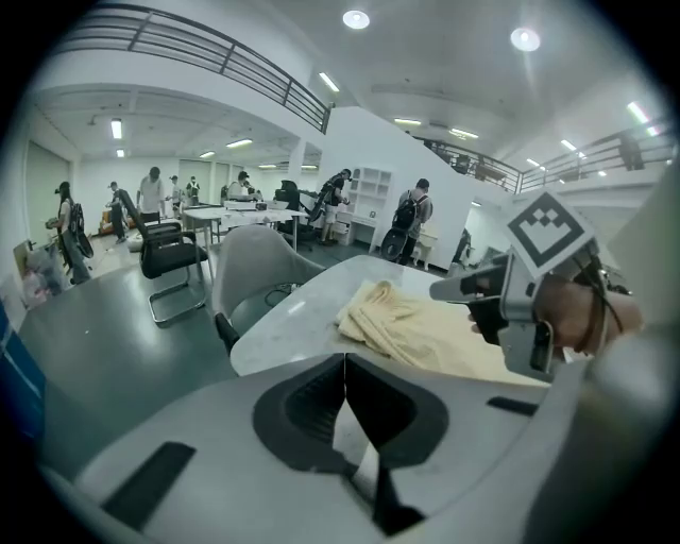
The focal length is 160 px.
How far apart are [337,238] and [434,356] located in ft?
12.360

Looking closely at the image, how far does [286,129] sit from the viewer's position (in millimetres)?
2639

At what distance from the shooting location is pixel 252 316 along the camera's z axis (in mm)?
1267

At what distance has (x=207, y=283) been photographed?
1.566m

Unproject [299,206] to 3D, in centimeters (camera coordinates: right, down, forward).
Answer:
(-69.0, -99.0, 231.2)

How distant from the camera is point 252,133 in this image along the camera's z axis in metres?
2.971

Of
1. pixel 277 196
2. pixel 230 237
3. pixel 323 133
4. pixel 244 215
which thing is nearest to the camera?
pixel 230 237

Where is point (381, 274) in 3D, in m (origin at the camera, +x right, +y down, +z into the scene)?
(0.131, 0.013, 0.545)

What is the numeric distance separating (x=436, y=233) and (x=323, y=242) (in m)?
2.601

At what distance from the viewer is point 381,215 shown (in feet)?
11.999

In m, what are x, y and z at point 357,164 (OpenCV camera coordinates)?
(0.331, -2.646, 3.523)

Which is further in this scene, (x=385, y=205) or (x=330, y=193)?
(x=385, y=205)

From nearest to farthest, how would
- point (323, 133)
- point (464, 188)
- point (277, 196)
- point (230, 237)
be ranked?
point (230, 237) → point (277, 196) → point (464, 188) → point (323, 133)

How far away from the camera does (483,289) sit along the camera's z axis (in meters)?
0.141

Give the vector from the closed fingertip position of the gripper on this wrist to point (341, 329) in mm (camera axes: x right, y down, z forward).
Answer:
(-12, 41, 137)

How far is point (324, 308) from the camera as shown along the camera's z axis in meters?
0.319

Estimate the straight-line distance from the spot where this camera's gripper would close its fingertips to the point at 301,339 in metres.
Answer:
0.157

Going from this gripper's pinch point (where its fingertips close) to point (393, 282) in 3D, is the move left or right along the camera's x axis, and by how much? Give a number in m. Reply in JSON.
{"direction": "right", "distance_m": 0.154}

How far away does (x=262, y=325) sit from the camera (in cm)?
24.2

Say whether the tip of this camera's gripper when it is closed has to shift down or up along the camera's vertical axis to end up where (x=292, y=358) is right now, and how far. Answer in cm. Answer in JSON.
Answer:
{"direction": "down", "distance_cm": 7.0}

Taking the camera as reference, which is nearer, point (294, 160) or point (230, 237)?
point (230, 237)

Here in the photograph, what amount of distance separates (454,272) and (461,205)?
1719mm

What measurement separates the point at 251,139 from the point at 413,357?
523.9 centimetres

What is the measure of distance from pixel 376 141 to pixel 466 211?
2.679 meters

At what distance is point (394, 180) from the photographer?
335.1 centimetres

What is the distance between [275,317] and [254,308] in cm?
131.9

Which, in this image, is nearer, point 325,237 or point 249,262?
point 249,262
